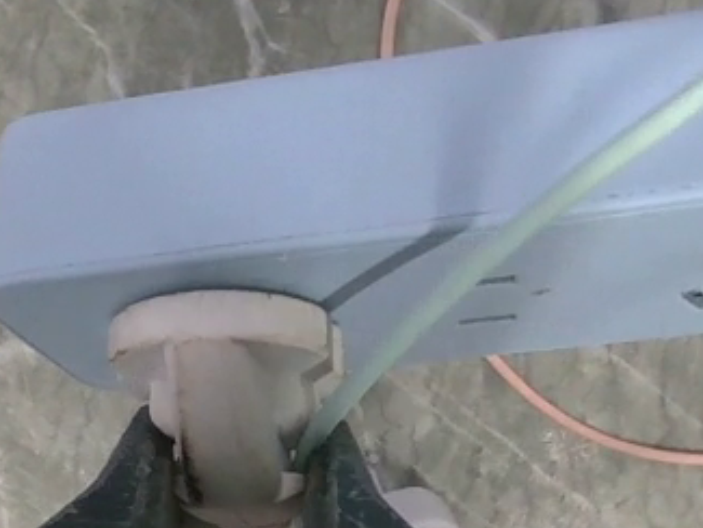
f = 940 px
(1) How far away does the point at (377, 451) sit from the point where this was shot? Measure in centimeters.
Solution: 23.4cm
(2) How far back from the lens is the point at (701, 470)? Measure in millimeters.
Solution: 246mm
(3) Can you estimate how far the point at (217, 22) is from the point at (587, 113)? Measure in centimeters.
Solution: 13.6cm
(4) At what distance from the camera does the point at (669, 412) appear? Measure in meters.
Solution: 0.244m
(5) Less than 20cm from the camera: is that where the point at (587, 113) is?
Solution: yes
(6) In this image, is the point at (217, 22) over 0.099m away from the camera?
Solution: yes
